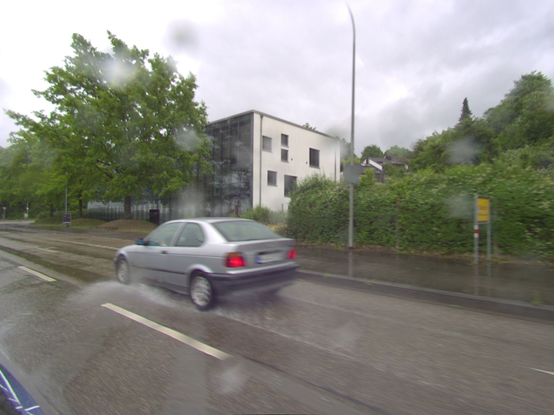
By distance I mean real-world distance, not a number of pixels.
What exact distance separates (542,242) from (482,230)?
1.35 m

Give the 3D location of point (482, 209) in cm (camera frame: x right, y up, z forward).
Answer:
(573, -4, 963)

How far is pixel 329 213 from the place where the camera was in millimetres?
13152

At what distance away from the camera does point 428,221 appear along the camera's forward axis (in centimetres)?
1068

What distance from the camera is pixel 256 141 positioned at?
30.8 m

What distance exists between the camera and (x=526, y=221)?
905 centimetres

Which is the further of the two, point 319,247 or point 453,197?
point 453,197

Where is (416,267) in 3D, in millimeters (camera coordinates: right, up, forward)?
(4543, -1906, 11285)

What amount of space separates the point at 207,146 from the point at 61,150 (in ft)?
35.6

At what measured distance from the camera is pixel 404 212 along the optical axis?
11.2m

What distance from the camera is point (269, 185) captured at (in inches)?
1260

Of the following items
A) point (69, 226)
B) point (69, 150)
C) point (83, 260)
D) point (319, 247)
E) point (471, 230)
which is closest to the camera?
point (319, 247)

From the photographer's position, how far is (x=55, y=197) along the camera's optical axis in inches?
1369

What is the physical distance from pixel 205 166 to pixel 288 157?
9.11 meters

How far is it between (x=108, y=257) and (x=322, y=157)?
2950 cm

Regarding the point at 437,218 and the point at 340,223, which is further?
the point at 340,223

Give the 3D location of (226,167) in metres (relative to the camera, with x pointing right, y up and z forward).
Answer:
(-5.05, 3.90, 34.94)

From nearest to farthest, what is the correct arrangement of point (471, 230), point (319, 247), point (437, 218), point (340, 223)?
point (319, 247) < point (471, 230) < point (437, 218) < point (340, 223)

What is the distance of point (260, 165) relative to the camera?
102ft

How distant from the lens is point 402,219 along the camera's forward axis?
11294 mm

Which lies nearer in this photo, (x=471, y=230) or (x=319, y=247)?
(x=319, y=247)

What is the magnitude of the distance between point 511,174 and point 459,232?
6.88 feet

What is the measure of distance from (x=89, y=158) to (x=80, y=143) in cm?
144
